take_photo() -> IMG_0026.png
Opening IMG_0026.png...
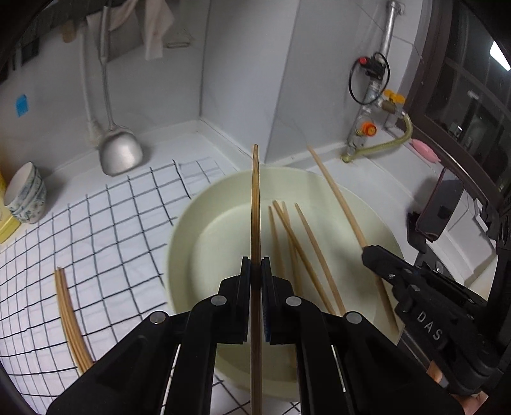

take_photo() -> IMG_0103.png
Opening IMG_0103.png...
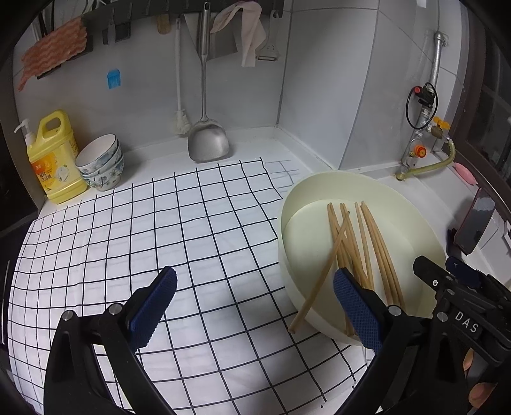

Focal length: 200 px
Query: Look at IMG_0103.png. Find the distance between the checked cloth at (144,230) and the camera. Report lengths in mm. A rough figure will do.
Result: 292 mm
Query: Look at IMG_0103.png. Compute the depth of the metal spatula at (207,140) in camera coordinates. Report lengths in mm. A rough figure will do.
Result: 399 mm
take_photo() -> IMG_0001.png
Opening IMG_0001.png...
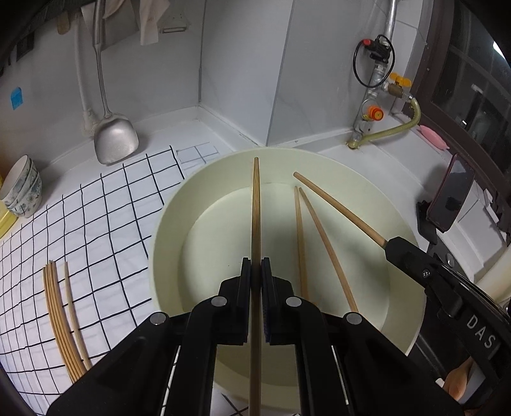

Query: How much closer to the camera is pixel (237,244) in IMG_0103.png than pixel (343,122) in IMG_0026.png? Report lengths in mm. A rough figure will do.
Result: 126 mm
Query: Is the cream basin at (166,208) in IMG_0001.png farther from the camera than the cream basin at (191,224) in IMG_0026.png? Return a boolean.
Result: False
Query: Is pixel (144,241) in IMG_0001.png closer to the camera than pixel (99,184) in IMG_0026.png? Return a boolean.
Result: True
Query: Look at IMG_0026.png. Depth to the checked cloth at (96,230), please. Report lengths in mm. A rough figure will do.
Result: 243 mm
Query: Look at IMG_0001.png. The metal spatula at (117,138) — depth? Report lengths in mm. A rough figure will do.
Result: 277 mm
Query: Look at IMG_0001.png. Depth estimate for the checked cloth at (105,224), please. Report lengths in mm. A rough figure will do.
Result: 228 mm
